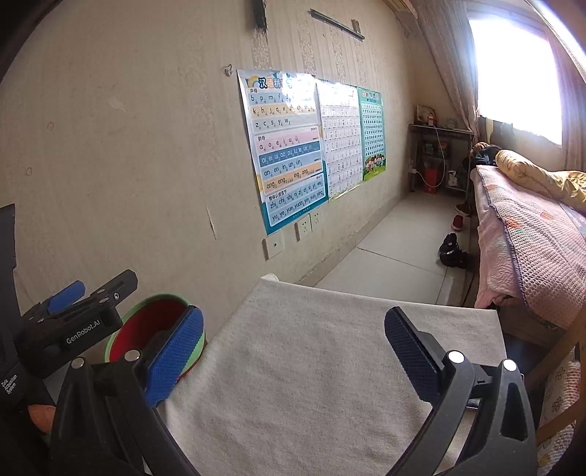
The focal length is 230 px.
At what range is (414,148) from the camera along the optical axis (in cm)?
197.0

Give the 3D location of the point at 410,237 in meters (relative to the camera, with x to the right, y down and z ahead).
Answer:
(0.801, -0.068, 1.403)

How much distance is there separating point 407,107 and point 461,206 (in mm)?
1075

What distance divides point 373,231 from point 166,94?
1451mm

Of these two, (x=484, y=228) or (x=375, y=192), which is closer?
(x=484, y=228)

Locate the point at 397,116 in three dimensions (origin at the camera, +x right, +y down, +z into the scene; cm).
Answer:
(88.6, -110.4, 152.9)

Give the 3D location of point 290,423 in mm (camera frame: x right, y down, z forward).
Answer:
(-4, 237, 235)

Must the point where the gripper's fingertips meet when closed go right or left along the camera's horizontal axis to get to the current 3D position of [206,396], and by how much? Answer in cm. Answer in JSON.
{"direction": "left", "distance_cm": 13.7}

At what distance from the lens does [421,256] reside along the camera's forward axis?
1.206 meters

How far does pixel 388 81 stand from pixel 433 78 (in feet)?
3.422

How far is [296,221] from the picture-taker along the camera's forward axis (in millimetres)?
915

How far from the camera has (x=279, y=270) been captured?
92.0 centimetres

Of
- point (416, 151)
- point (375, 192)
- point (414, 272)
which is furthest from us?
point (416, 151)

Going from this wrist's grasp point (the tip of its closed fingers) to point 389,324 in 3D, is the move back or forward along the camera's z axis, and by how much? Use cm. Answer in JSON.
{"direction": "back", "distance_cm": 2.8}

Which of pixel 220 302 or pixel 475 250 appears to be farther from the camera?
pixel 475 250

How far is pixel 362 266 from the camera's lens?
122.2cm

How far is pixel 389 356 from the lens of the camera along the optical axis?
0.302 m

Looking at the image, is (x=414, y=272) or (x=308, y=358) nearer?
(x=308, y=358)

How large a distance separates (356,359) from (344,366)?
23mm

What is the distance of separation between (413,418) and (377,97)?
1.630m

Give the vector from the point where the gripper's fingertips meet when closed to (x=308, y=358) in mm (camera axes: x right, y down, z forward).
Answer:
(23, 140, 197)

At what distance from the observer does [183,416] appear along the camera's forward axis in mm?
237

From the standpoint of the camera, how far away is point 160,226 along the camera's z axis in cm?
51.3

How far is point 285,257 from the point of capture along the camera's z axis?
925 mm

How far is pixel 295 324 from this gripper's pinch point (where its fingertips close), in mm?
281

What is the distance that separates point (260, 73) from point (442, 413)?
0.832 metres

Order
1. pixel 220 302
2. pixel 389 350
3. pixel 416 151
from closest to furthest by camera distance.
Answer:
pixel 389 350
pixel 220 302
pixel 416 151
